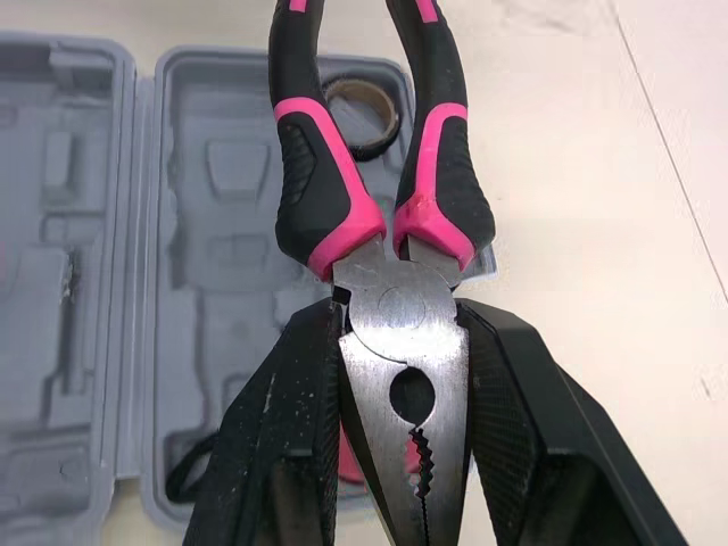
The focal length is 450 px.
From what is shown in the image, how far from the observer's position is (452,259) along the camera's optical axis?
0.332ft

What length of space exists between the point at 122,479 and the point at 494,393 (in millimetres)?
135

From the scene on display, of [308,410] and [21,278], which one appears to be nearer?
[308,410]

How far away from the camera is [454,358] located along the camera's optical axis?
0.265 ft

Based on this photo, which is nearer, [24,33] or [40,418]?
[40,418]

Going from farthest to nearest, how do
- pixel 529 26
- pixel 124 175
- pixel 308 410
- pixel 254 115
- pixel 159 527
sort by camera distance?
pixel 529 26 → pixel 254 115 → pixel 124 175 → pixel 159 527 → pixel 308 410

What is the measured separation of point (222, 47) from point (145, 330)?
0.132 metres

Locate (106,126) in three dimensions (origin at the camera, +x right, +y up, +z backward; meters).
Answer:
(-0.111, 0.063, -0.187)

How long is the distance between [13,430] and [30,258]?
60 millimetres

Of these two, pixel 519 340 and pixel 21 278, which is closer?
pixel 519 340

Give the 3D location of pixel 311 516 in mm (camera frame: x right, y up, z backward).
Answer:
(-7, -33, -60)

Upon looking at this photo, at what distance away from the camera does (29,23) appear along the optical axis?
20.4 cm

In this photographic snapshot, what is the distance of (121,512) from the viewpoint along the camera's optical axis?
15.1 cm

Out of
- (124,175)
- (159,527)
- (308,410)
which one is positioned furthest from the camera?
(124,175)

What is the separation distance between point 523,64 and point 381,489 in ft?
0.879

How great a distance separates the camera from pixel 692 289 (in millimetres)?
238

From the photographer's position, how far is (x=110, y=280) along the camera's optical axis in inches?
6.38

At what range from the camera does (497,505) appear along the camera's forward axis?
73mm

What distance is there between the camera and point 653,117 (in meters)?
0.275

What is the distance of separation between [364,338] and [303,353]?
0.013 metres

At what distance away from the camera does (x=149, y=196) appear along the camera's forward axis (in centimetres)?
18.0

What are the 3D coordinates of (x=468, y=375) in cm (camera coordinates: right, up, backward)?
(1.9, -1.8, -8.0)

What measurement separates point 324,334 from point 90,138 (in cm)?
16.7
